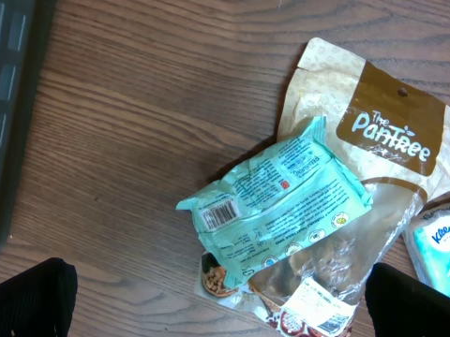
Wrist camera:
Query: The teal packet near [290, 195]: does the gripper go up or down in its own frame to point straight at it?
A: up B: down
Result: B: down
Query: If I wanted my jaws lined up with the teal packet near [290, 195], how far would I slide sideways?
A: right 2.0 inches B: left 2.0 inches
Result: A: right 2.0 inches
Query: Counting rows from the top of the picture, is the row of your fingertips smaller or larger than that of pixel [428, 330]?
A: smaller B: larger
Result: A: smaller
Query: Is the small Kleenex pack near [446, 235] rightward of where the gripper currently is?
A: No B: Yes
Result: B: Yes
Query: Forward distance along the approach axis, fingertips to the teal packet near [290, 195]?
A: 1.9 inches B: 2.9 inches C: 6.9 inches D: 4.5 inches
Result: D: 4.5 inches
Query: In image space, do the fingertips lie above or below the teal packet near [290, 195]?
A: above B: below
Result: B: below
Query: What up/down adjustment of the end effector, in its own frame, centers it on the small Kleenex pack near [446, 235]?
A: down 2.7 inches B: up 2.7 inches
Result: A: down 2.7 inches
